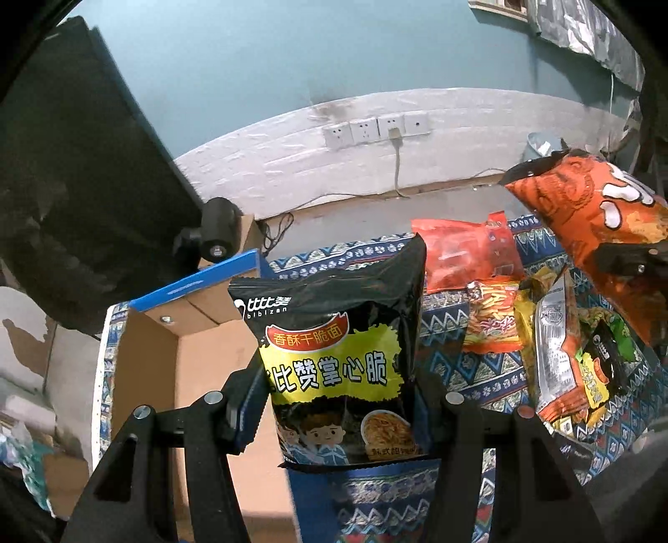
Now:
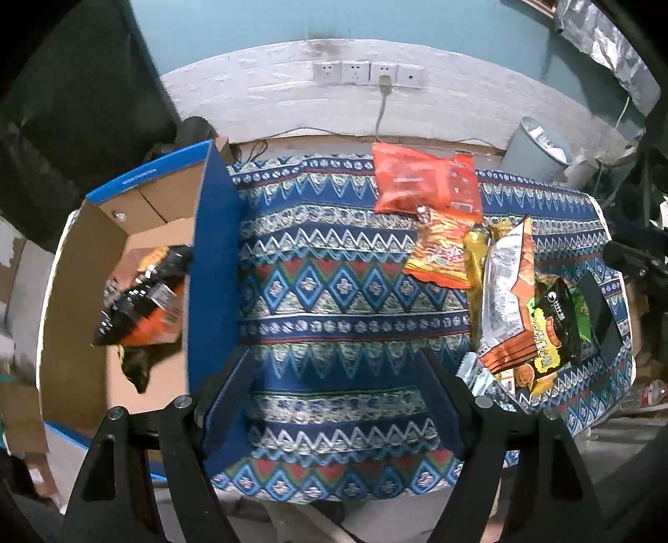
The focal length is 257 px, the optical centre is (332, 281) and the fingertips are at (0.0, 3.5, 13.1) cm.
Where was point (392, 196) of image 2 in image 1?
[441, 275]
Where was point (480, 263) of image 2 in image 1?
[529, 322]
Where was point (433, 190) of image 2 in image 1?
[478, 260]
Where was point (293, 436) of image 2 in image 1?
[383, 512]
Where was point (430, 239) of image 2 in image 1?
[484, 313]
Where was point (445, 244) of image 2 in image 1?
[498, 316]
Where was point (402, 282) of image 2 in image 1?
[462, 358]
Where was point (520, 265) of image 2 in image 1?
[566, 320]
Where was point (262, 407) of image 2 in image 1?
[350, 492]
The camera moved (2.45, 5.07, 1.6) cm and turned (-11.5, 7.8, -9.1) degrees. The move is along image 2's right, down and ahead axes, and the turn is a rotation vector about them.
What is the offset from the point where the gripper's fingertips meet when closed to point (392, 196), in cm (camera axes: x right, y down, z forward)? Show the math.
Match in image 1: (441, 275)
Lens distortion: too large to triangulate
Depth ≈ 28.4 cm
Right of the camera ≈ 7.1 cm
Down from the camera ≈ -10.0 cm
Offset = (right, down, depth) − fingertips = (7.1, -10.0, 28.4) − (0.0, 3.5, 13.1) = (7.1, -13.5, 15.3) cm
Between the fingers? no
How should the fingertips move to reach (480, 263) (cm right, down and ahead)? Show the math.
Match in image 1: (529, 322)
Lens distortion: too large to triangulate
Depth ≈ 25.2 cm
Right of the camera ≈ 16.5 cm
Down from the camera ≈ -2.0 cm
Offset = (right, down, depth) − fingertips = (16.5, -2.0, 25.2) − (0.0, 3.5, 13.1) = (16.5, -5.5, 12.1) cm
Between the fingers? no
